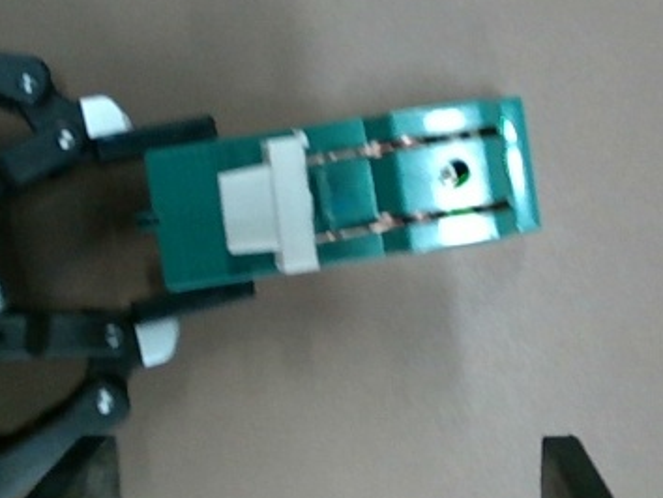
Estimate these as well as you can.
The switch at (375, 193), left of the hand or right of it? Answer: right
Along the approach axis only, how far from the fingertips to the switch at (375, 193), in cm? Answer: 5.8
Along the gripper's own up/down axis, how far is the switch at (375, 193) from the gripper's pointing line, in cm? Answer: up: 5.5
